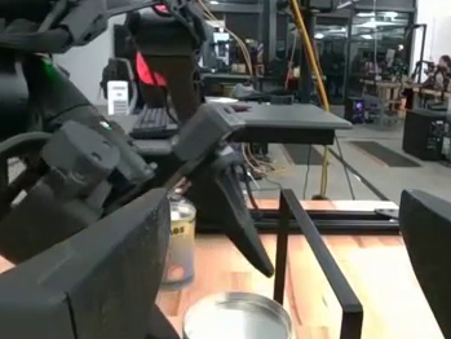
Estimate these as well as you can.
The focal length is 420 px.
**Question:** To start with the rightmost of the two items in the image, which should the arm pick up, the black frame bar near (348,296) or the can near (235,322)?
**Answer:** the black frame bar

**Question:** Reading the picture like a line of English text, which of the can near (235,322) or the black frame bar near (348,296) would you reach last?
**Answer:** the black frame bar

